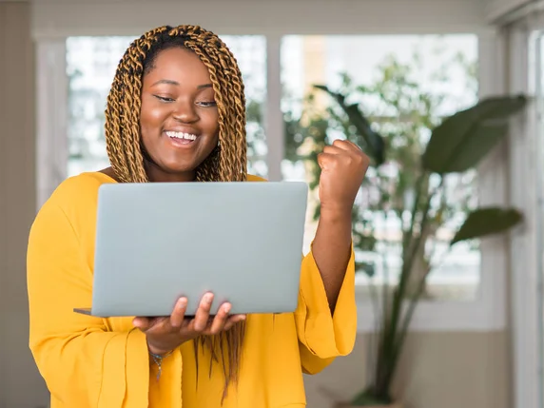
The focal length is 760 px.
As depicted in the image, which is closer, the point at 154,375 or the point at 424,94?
the point at 154,375

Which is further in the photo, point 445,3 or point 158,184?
point 445,3

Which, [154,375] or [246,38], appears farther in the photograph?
[246,38]

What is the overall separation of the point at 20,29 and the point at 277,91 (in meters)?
1.55

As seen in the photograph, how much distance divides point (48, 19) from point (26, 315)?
1731 millimetres

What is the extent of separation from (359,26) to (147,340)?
3584 mm

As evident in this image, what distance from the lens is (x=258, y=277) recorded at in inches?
42.2

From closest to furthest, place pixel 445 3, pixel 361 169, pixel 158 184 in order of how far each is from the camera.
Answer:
pixel 158 184 < pixel 361 169 < pixel 445 3

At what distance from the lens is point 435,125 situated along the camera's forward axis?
14.8 ft

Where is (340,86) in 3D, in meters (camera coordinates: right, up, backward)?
(0.40, 0.70, -4.51)

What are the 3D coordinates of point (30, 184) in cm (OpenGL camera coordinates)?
(-142, 12, -446)

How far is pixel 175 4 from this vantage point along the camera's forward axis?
435 cm

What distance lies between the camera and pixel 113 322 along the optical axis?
1248 millimetres

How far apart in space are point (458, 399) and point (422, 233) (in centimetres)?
111

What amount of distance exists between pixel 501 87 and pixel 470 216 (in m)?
0.93

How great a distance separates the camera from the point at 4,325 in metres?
4.47

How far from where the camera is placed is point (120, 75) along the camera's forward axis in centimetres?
128

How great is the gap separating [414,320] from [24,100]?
8.63 ft

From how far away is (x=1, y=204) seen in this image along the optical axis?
4.46 meters

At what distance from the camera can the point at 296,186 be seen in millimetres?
1075

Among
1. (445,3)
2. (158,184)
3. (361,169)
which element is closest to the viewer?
(158,184)

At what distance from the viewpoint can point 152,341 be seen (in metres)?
1.11

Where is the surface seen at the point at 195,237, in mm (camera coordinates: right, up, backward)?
(-106, -46, -1053)
